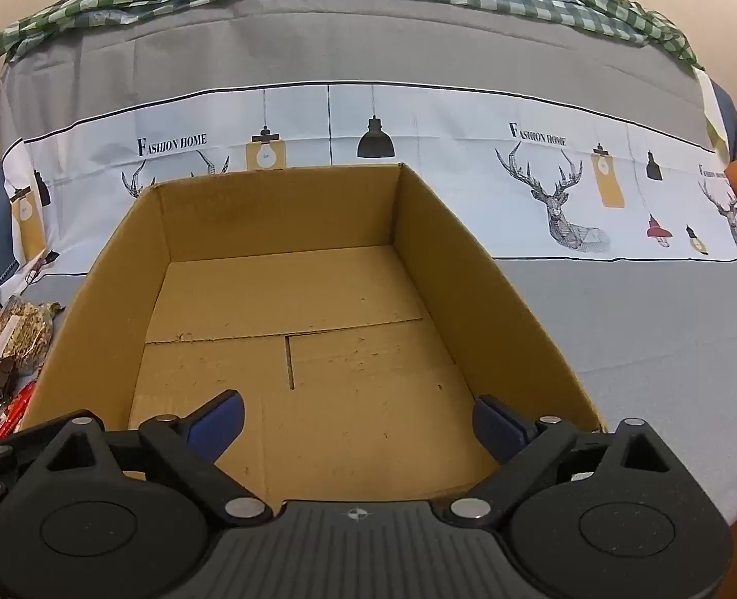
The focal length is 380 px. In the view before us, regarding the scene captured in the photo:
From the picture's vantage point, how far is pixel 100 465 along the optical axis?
58mm

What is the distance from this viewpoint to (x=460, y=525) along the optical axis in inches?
2.11

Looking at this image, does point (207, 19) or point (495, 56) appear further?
point (495, 56)

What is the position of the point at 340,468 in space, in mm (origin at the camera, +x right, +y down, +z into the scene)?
(-18, 113, 237)

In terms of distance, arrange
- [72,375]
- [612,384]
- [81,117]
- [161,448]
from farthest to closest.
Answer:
[81,117] > [612,384] > [72,375] > [161,448]

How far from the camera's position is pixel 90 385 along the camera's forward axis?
0.197 m

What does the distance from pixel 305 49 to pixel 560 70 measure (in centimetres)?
46.6

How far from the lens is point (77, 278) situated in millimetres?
412

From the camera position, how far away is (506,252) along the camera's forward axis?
1.717ft

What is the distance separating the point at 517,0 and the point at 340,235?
1.884 feet

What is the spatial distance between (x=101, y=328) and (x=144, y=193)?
0.164 m

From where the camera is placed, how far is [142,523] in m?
0.046

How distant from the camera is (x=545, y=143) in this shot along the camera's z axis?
1.912ft

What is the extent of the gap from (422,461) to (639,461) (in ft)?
0.614

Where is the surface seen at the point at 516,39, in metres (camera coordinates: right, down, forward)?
(0.269, -0.469, 0.534)

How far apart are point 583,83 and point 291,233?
0.636 metres

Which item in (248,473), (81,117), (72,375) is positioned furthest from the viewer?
(81,117)

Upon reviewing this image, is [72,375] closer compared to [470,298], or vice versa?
[72,375]

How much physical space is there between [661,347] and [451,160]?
41.1 cm

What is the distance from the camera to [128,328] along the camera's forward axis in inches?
10.91

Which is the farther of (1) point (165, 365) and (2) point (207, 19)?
(2) point (207, 19)

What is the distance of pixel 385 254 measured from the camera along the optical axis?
43.2 cm

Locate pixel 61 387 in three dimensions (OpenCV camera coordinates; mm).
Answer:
(-177, 50, 163)
